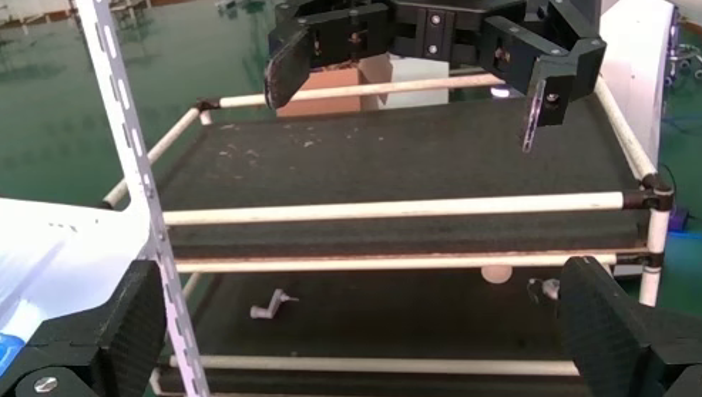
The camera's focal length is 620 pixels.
Operator: So how far away from us is the spot at pixel (593,246) in this picture (meters)? Answer in a sentence.
Robot: Relative to the camera, the spot at pixel (593,246) sits at a depth of 1.07 m.
Operator: Need the farther of the spot at pixel (343,303) and the spot at pixel (548,394) from the camera. Answer in a sentence.
Robot: Between the spot at pixel (343,303) and the spot at pixel (548,394), the one lying at greater depth is the spot at pixel (343,303).
Operator: Which sits further from the lens, the spot at pixel (322,152) or the spot at pixel (202,215)? Answer in a sentence.
Robot: Between the spot at pixel (202,215) and the spot at pixel (322,152), the more distant from the lens is the spot at pixel (322,152).
Operator: Find the distance between the spot at pixel (322,152) and the spot at pixel (315,181). Measure in meters. Answer in a sentence.
Robot: The spot at pixel (315,181) lies at a distance from the spot at pixel (322,152) of about 0.16 m.
Operator: The spot at pixel (197,188): less than 0.6 m from camera? Write 1 for yes and 0 for no.
Robot: 0
Operator: I'd like the distance from the camera to the spot at pixel (315,181). Measure in meters. Answer in a sentence.
Robot: From where the picture was taken, the spot at pixel (315,181) is about 1.34 m away.
